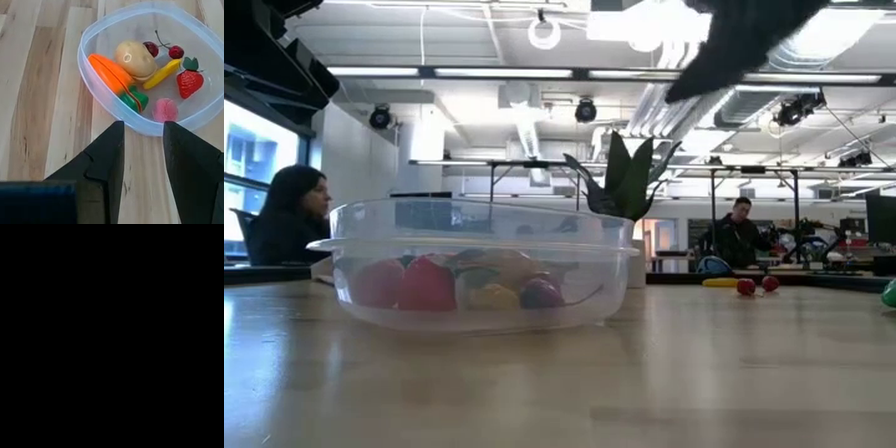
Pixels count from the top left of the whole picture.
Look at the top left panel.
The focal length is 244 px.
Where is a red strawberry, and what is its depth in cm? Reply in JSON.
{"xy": [190, 84], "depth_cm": 30.2}
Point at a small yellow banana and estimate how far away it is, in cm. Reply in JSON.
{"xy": [162, 75], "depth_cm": 31.3}
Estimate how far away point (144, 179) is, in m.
0.254
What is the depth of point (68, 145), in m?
0.263
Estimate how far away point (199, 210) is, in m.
0.070
